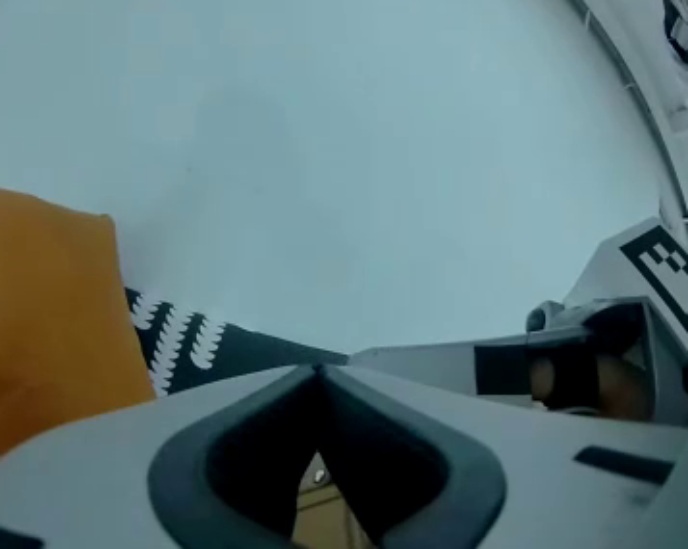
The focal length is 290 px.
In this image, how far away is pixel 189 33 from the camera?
477 millimetres

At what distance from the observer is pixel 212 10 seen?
48.5 centimetres

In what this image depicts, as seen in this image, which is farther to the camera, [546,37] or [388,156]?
[546,37]

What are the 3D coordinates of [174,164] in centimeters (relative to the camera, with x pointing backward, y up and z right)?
(-52.3, 22.5, -35.7)

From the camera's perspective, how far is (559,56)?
1.023 m

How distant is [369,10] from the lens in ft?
2.108

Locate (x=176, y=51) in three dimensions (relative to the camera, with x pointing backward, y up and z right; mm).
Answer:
(-474, 498, -376)

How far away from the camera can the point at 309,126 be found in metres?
0.628

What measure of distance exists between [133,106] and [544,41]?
1666 mm

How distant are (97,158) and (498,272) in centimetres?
113.9

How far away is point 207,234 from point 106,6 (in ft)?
2.038

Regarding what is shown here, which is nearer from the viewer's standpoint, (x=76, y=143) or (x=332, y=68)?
(x=76, y=143)

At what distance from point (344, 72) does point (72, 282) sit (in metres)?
0.740

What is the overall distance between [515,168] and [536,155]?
167 millimetres

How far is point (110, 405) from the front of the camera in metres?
0.310

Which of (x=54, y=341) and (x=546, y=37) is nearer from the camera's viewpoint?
(x=54, y=341)

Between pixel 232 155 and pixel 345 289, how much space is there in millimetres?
409

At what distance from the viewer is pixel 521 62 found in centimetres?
90.9

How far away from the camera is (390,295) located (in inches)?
29.79

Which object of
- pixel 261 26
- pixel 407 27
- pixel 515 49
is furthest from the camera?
pixel 515 49

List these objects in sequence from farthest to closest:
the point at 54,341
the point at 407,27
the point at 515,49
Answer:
the point at 515,49 > the point at 407,27 > the point at 54,341

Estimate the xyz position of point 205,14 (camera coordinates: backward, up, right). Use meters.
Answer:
(-0.480, 0.615, -0.325)

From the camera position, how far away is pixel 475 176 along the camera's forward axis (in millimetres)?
842
